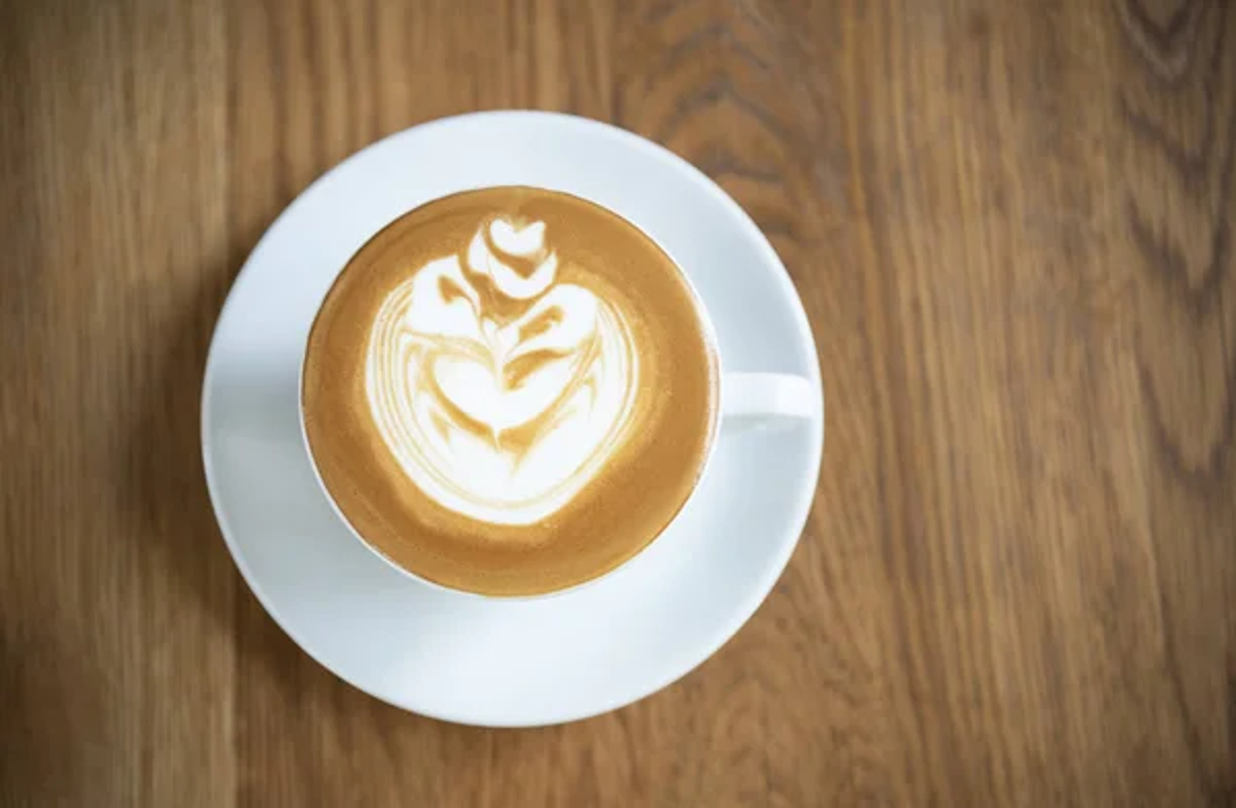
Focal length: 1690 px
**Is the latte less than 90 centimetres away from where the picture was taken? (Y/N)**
Y.

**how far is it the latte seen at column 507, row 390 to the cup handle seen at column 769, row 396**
6.2 centimetres.

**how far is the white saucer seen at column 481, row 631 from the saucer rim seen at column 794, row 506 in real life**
8.3 centimetres.

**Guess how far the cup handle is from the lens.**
39.4 centimetres.

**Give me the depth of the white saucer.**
41.2 centimetres.

